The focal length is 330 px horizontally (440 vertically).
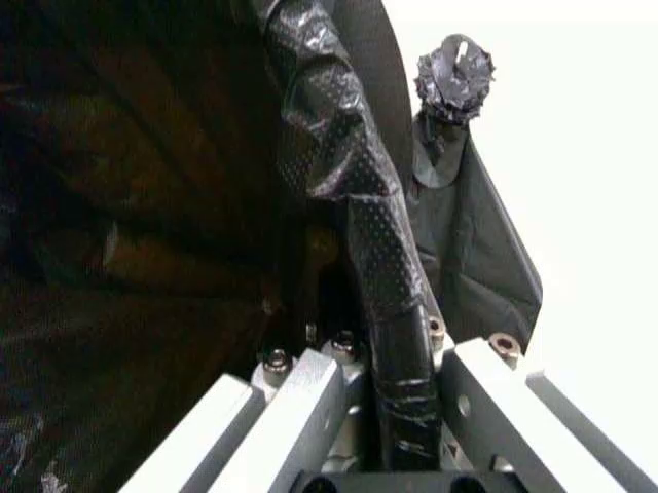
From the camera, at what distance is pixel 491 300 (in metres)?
0.37

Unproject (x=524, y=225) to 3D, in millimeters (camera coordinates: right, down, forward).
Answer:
(239, -22, 393)

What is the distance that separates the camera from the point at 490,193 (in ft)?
1.23

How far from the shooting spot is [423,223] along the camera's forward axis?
1.307 ft

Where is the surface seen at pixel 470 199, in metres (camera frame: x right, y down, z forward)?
(0.168, -0.043, 0.381)

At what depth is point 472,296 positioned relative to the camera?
37.7cm

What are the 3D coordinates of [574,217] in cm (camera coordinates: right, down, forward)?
(28.8, -2.9, 37.8)

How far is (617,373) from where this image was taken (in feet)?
1.26

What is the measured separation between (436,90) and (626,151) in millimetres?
212

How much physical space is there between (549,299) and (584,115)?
0.16 metres

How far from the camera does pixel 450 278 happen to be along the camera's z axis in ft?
1.27

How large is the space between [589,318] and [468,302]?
14.7 centimetres

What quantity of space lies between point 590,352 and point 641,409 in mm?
70

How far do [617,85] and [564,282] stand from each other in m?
0.17

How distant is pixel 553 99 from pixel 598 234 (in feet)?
0.41

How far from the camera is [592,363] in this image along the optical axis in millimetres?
389

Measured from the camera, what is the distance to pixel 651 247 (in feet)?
1.18

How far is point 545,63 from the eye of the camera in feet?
1.22
